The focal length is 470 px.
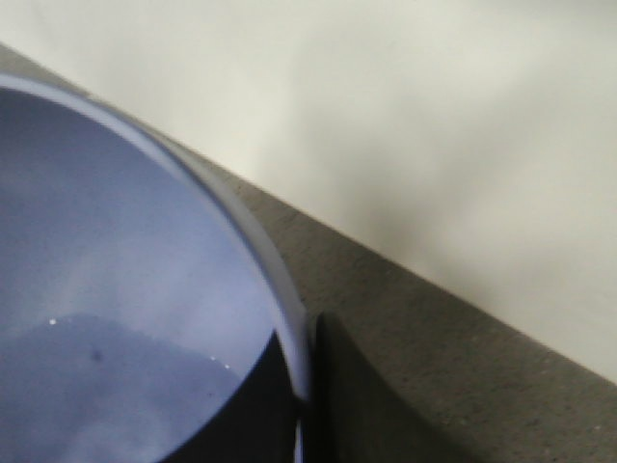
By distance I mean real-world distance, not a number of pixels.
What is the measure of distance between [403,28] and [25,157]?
19.6 cm

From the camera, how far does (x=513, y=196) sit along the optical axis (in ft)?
0.904

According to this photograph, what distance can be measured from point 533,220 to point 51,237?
0.811 ft

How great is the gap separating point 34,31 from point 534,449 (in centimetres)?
67.7

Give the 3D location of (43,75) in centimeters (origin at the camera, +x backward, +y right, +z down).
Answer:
(-63.6, -35.8, -19.5)

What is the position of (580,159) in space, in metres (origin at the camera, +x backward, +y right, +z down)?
(-0.236, 0.133, -0.031)

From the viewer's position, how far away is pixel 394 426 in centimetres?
6.9

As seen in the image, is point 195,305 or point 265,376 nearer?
point 265,376

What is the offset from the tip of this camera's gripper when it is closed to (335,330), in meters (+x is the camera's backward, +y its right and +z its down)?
(0.013, 0.004, -0.008)

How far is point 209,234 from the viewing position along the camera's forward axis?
0.133m

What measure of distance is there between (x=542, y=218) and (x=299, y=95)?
7.09 inches

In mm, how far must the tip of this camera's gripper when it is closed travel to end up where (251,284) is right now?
28

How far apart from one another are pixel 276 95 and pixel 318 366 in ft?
0.959

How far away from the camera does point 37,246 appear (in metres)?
0.147

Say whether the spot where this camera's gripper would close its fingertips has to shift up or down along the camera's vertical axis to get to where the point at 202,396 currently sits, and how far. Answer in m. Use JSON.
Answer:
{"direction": "down", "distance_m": 0.022}

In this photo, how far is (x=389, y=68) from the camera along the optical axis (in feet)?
0.900

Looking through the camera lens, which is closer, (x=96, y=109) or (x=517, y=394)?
(x=96, y=109)

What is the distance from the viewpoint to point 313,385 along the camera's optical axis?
0.091m

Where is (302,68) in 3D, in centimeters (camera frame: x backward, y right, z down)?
(-32.1, -0.7, -10.4)

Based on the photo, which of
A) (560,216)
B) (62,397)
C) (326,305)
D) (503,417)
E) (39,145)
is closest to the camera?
(39,145)

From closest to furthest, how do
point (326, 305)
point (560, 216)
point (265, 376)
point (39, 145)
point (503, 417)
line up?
point (265, 376) → point (39, 145) → point (560, 216) → point (503, 417) → point (326, 305)

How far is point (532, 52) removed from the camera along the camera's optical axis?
21.9 centimetres

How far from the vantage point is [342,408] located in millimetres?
75

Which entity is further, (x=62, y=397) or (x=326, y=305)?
(x=326, y=305)

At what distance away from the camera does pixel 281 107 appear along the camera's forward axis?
1.189 ft

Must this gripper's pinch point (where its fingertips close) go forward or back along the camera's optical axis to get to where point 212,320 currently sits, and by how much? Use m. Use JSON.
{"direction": "forward", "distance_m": 0.025}

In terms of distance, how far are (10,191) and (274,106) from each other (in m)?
0.251
